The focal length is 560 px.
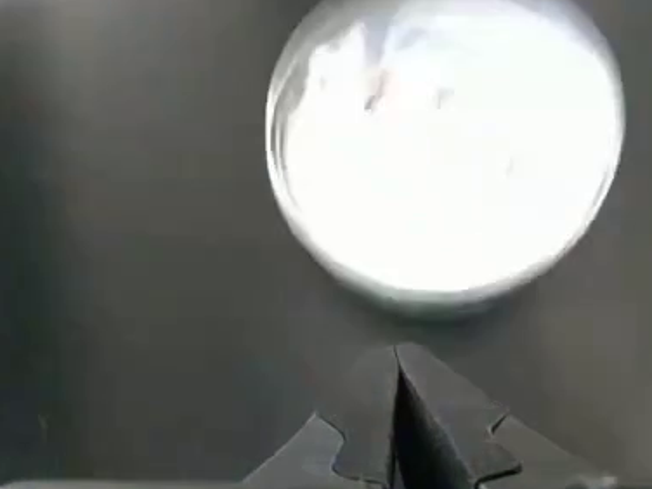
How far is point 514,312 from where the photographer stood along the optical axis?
15.8 centimetres

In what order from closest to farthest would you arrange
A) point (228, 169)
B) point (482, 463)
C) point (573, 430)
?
point (482, 463) → point (573, 430) → point (228, 169)

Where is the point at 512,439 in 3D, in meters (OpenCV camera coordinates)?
(0.023, 0.024, 0.066)

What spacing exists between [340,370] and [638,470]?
0.278ft

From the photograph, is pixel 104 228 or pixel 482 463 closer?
pixel 482 463

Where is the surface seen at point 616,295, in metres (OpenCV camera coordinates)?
(0.083, 0.015, 0.155)

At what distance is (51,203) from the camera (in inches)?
7.37

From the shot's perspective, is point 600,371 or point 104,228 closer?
point 600,371

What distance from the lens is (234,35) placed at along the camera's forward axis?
0.194 m

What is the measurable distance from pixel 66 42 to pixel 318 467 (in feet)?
0.637

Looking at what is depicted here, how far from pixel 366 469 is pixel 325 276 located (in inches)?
4.35

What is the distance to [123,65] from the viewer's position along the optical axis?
0.648ft

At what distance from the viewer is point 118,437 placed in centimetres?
16.4

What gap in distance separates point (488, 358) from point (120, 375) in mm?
109

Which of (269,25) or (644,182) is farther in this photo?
(269,25)

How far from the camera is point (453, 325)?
0.160m

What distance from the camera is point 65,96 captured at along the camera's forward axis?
0.197 meters

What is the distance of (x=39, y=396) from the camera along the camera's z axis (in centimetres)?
17.1

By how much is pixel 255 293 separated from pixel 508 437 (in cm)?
11.2

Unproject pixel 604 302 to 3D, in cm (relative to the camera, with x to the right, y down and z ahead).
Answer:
(7.9, 1.7, 15.5)

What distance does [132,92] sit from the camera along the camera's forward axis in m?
0.194

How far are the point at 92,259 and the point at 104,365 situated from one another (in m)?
0.034

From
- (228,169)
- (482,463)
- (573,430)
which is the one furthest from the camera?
(228,169)
